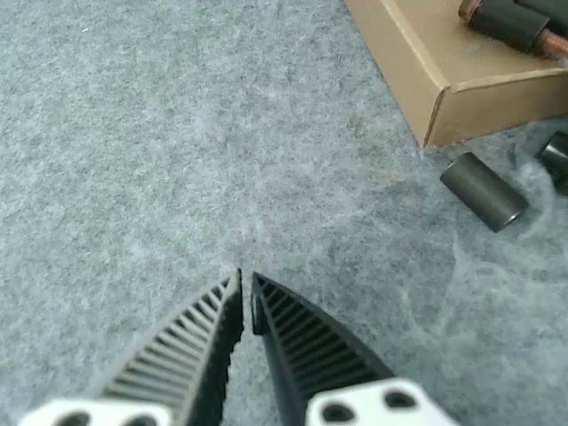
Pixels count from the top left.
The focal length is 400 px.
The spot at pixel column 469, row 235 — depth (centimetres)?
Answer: 17.7 cm
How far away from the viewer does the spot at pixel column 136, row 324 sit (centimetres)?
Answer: 18.2 cm
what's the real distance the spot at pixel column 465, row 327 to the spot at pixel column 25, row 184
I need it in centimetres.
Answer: 23.6 cm
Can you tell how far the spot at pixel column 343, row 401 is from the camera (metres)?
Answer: 0.072 m
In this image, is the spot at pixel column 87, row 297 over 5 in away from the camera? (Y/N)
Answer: Y
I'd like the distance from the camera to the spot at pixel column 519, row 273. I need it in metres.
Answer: 0.168 m
